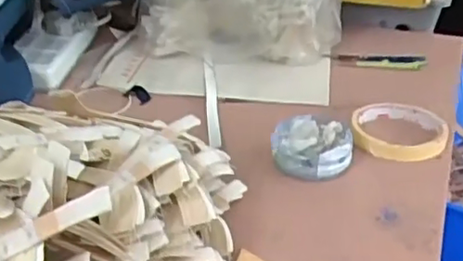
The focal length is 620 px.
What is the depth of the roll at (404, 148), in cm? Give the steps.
Edges: (351, 129), (449, 135)
True span ≈ 9.7 cm
Apparent span = sqrt((449 - 351)^2 + (135 - 129)^2) = 98 px
Depth = focal length * true span / apparent span = 620 * 9.7 / 98 = 61.4 cm
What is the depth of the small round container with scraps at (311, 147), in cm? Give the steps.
Edges: (270, 147), (353, 147)
True span ≈ 7.7 cm
Apparent span = 353 - 270 = 83 px
Depth = focal length * true span / apparent span = 620 * 7.7 / 83 = 57.5 cm
